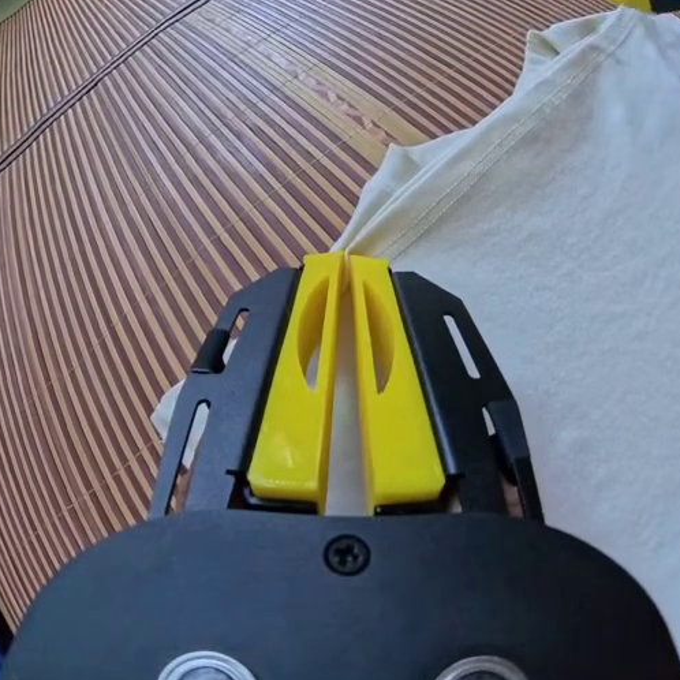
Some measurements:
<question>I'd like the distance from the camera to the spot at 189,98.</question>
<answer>11.6 in</answer>
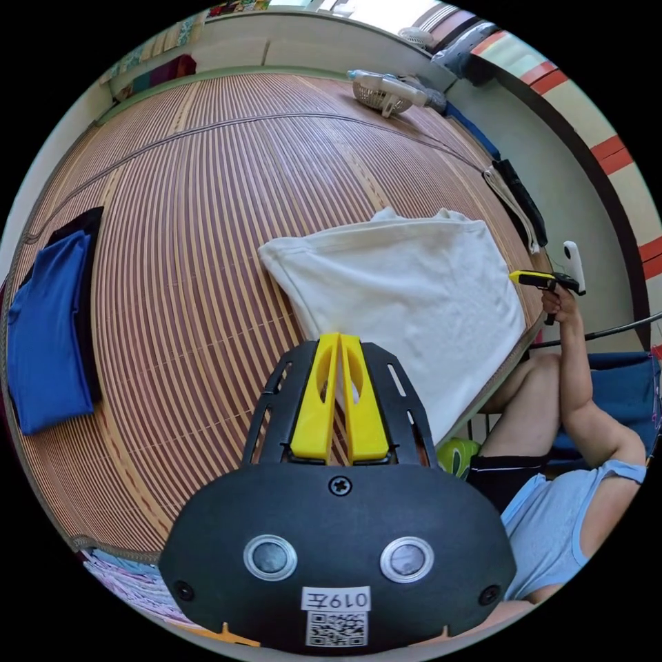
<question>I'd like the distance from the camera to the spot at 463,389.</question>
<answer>12.5 in</answer>
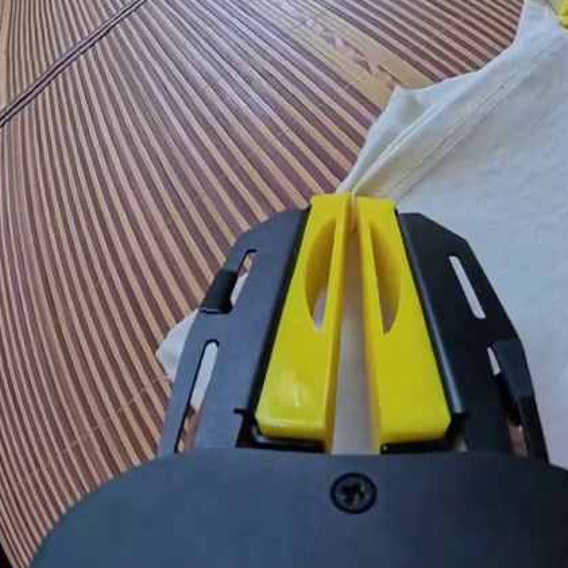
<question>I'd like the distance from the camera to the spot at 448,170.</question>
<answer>8.3 in</answer>
